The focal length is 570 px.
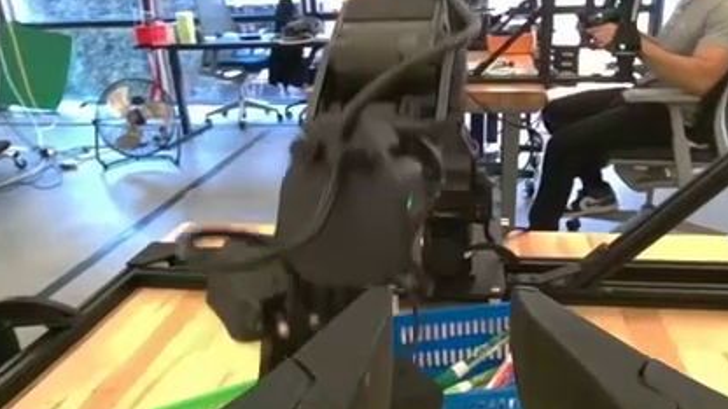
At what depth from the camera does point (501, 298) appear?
22.56 inches

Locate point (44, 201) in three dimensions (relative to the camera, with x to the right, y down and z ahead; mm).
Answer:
(-1889, -13, 3489)

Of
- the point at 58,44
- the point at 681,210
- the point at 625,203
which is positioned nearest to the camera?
the point at 681,210

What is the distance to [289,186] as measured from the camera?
25.9 centimetres

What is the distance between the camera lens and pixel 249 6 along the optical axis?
4421 millimetres

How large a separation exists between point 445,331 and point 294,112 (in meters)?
4.151

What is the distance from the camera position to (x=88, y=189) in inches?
143.57

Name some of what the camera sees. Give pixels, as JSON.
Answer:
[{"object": "seated person", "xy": [679, 46]}]

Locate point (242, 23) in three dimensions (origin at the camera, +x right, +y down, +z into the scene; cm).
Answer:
(-92.4, -139.1, 446.0)

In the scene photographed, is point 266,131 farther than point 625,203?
Yes

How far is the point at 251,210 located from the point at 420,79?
288.8 cm

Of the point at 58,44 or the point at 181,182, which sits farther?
the point at 58,44

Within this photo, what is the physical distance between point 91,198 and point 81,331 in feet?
10.533

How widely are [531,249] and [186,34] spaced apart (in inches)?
162.68

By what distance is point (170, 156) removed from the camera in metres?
4.184

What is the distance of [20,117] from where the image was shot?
4.734 meters

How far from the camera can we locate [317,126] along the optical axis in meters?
0.253

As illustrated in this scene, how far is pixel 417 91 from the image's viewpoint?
0.969 ft
